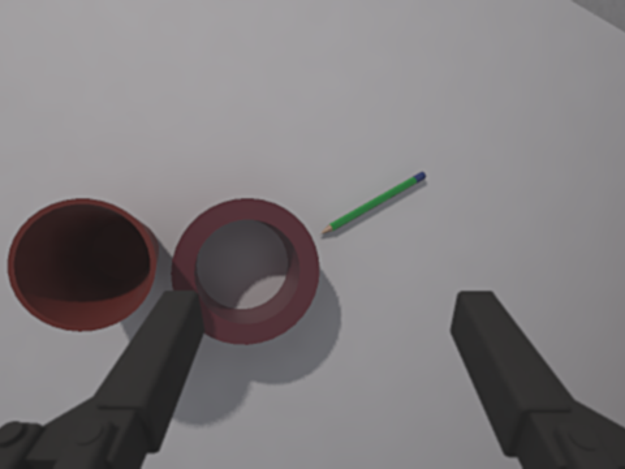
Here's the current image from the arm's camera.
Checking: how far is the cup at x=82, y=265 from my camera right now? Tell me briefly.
27.4 cm, roughly.
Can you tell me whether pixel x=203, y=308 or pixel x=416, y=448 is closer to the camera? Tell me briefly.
The nearer one is pixel x=203, y=308.
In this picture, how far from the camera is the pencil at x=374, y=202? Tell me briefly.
The camera is 34.6 cm from the pencil at x=374, y=202.
